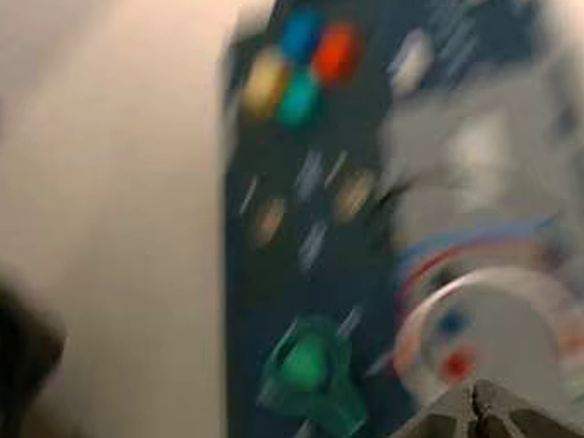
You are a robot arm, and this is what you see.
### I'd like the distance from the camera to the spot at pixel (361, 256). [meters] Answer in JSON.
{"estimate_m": 0.416}

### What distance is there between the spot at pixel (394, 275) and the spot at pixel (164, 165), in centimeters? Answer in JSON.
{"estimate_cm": 30.4}

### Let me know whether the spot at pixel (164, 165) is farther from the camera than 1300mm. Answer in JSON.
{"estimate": false}

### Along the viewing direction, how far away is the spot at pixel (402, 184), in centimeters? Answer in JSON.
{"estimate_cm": 41.7}

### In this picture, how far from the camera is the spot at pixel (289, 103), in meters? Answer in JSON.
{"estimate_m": 0.490}

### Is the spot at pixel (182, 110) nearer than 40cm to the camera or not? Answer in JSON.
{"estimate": false}

